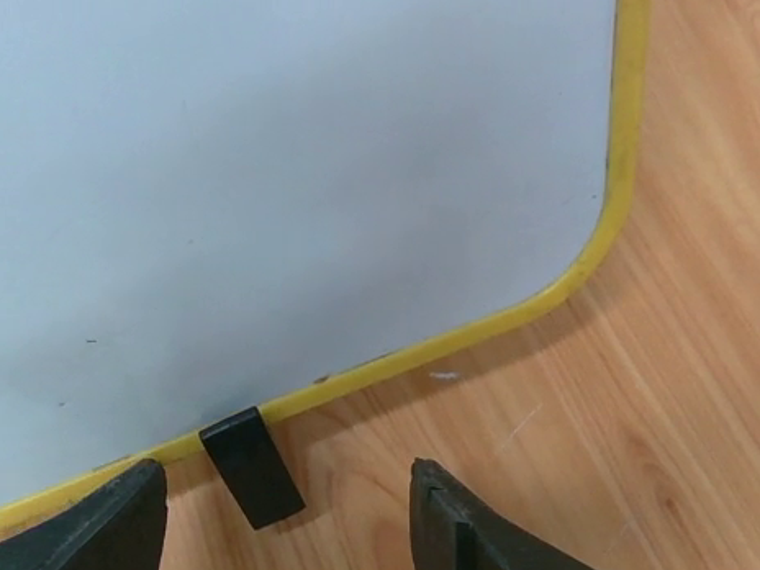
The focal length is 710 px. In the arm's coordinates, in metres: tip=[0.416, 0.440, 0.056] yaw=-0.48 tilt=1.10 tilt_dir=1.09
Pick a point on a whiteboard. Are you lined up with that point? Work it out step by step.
Whiteboard: pixel (28, 223)
Spot straight below the gripper: (286, 477)
Gap right in the picture: about -0.039 m
Gap up in the picture: about 0.033 m
Picture right, in the arm's axes = (cos(yaw), sin(yaw)) = (cos(-0.48), sin(-0.48)) = (0.887, -0.462)
Picture up, in the arm's axes = (-sin(yaw), cos(yaw)) = (0.462, 0.887)
Move = gap right * picture right + gap up * picture up = -0.039 * (0.887, -0.462) + 0.033 * (0.462, 0.887) = (-0.019, 0.047) m
New position = tip + move = (0.416, 0.440) + (-0.019, 0.047) = (0.397, 0.487) m
Length of the move = sqrt((-0.019)^2 + 0.047^2) = 0.051 m
Lined up (within 0.02 m)? 0.051 >= 0.02, so no
